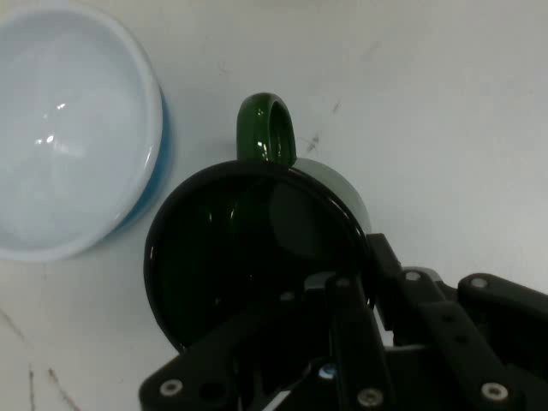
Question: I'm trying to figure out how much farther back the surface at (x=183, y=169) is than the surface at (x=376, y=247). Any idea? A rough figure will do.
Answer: 15 centimeters

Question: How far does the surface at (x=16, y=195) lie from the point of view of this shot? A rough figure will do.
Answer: 32 centimeters

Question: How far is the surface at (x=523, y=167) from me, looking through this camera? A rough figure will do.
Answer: 29 centimeters

